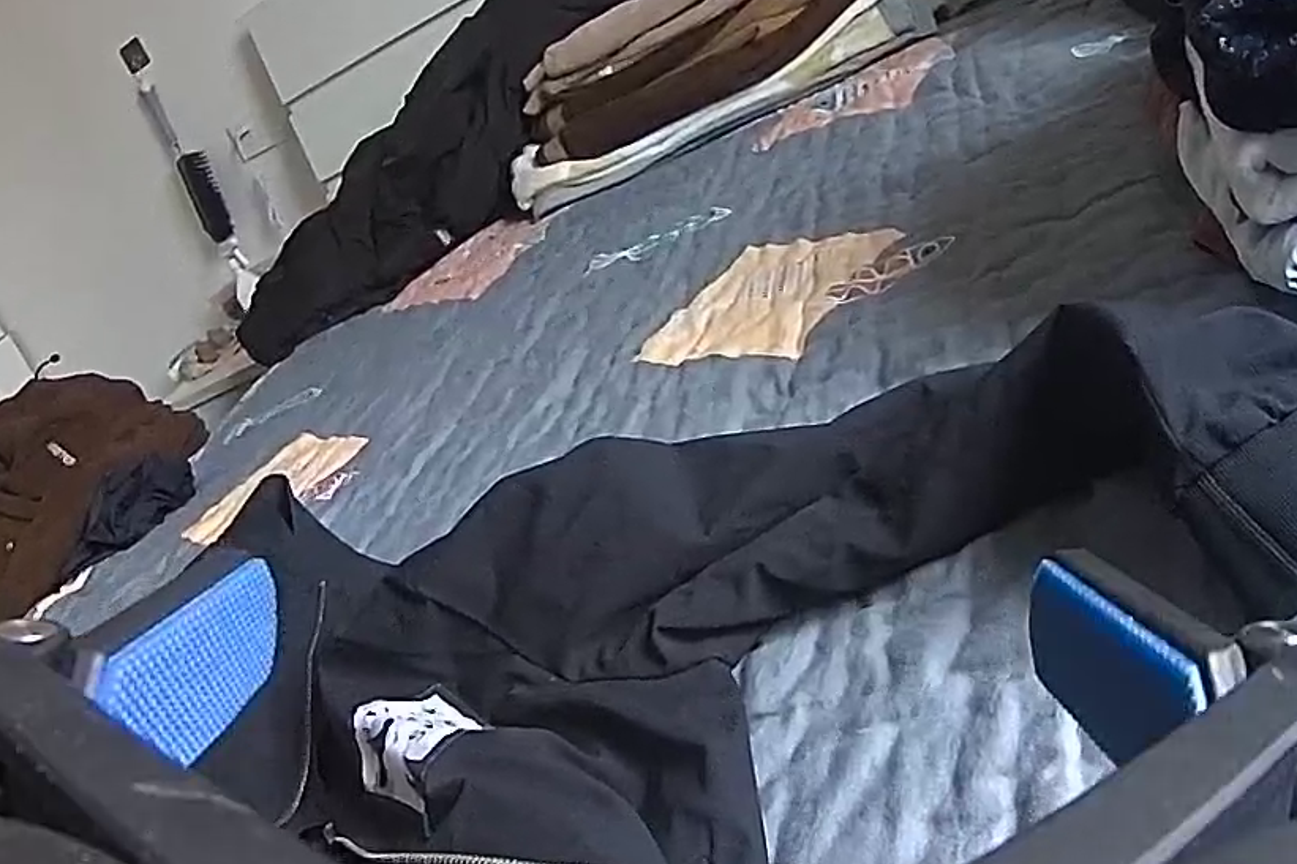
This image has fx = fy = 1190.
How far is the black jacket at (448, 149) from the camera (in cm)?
166.3
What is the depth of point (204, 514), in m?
1.11
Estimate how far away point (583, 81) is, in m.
1.47
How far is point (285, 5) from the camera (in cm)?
197.7
